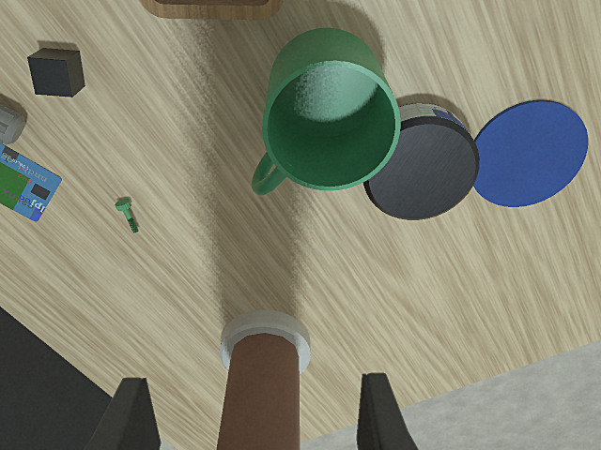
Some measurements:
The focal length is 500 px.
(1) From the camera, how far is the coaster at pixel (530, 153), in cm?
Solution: About 38.6 cm.
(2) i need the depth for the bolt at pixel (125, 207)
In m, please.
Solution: Close to 0.404 m.
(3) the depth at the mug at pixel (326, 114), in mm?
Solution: It's 368 mm away.
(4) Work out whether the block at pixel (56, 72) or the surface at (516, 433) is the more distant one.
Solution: That's the surface at (516, 433).
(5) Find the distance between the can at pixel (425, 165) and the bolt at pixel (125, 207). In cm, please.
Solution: roughly 23.9 cm
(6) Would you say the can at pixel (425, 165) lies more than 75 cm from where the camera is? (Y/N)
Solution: N
